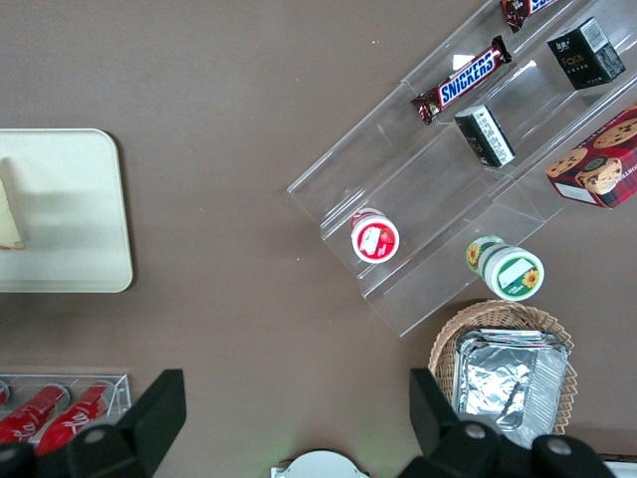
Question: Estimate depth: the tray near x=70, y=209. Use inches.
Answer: 23.9

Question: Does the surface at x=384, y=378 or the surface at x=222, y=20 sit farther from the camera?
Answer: surface at x=384, y=378

